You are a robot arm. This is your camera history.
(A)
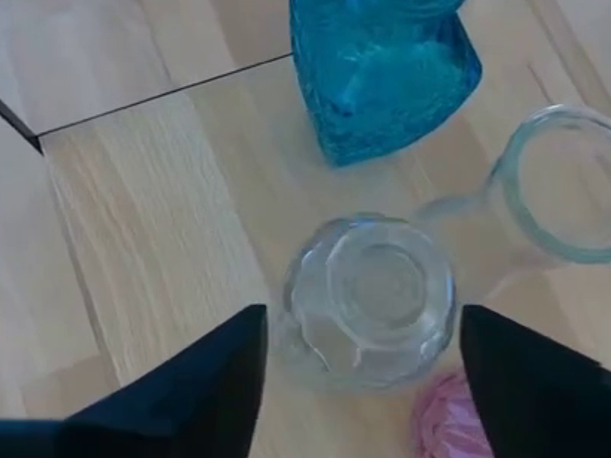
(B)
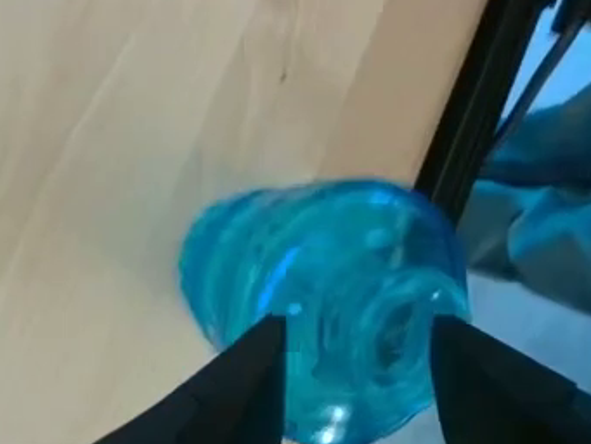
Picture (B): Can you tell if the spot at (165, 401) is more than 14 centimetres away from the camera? nope
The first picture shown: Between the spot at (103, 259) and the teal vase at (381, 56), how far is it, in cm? roughly 17.5 centimetres
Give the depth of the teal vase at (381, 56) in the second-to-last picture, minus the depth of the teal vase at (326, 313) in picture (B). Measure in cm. 6.4 centimetres
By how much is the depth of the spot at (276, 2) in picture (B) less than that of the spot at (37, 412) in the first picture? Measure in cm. 7.2 centimetres
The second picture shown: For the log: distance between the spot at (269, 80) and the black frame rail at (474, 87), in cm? roughly 9.6 centimetres
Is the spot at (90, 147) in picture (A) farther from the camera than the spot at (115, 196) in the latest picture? yep
